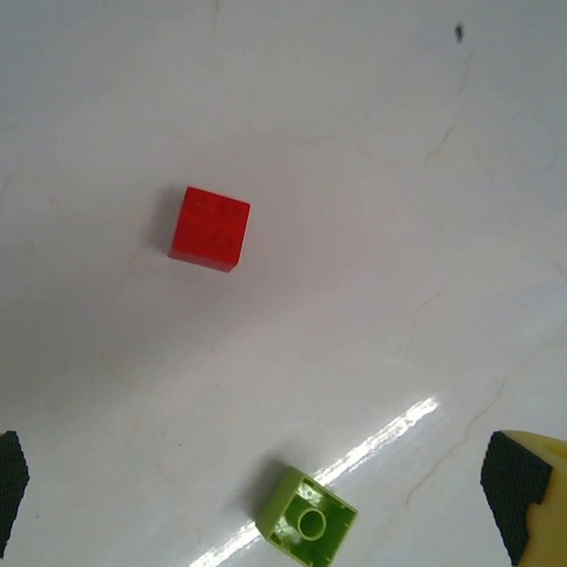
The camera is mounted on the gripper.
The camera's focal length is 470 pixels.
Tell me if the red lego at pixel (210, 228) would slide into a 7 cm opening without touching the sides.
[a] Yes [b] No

[a]

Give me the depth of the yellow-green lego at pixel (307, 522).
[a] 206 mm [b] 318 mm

[a]

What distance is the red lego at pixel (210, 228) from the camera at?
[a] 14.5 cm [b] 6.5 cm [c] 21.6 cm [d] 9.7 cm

[c]

